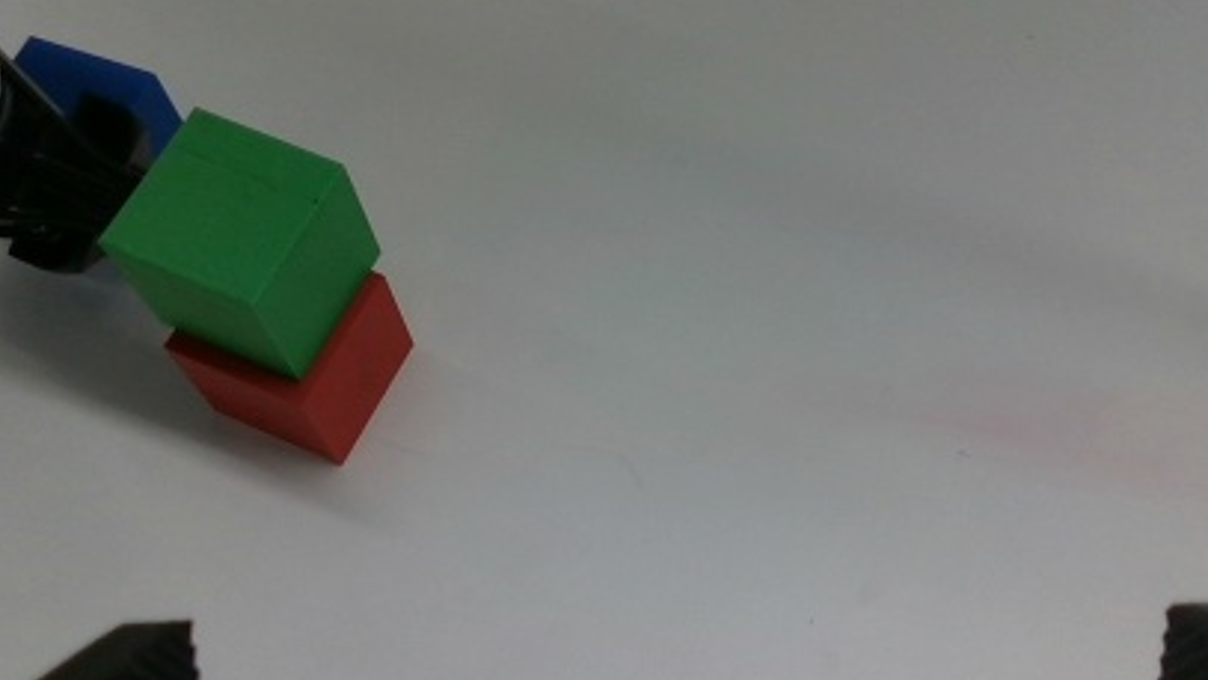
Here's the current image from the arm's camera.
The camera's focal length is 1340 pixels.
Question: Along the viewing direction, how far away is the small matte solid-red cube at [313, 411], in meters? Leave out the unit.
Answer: 0.421

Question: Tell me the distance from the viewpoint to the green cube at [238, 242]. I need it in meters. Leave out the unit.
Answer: 0.382

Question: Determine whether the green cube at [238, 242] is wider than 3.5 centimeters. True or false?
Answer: True.

